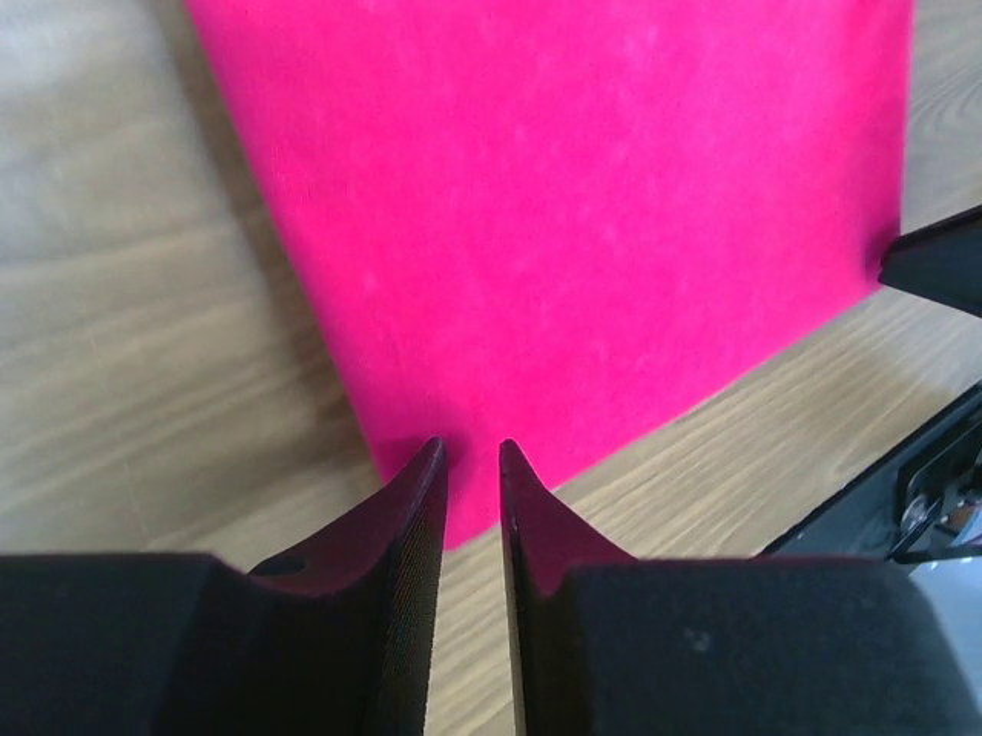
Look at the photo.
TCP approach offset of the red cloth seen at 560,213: 57 millimetres.
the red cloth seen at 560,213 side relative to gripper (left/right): Right.
